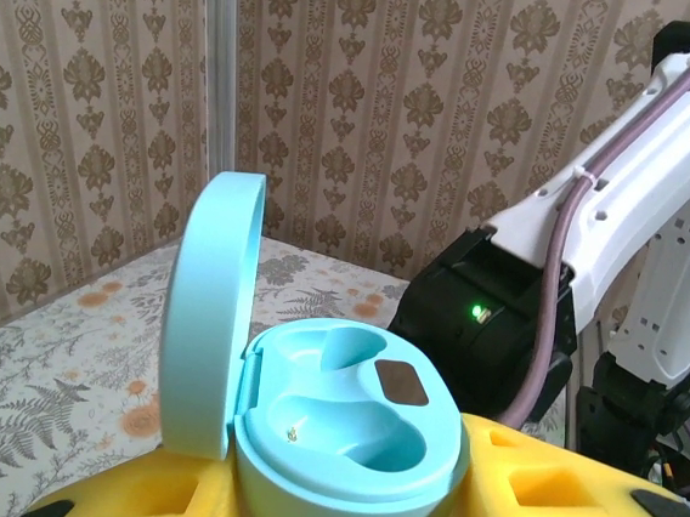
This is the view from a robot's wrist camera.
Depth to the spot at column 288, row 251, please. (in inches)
35.5 inches
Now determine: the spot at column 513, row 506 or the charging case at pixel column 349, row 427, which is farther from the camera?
the charging case at pixel column 349, row 427
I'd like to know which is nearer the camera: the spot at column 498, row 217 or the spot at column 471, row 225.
the spot at column 498, row 217
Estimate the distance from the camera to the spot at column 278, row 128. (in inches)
36.3 inches
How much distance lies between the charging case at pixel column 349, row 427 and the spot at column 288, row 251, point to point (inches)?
32.7 inches
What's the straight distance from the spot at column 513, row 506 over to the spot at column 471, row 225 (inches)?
31.8 inches
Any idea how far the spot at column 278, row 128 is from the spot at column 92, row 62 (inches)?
13.3 inches
